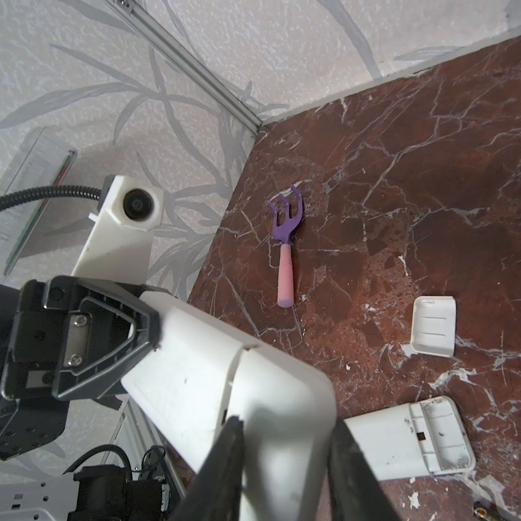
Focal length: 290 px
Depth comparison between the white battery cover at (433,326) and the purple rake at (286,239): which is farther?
The purple rake
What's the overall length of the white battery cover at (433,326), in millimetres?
55 mm
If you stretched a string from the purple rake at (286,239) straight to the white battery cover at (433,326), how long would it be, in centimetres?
27.6 cm
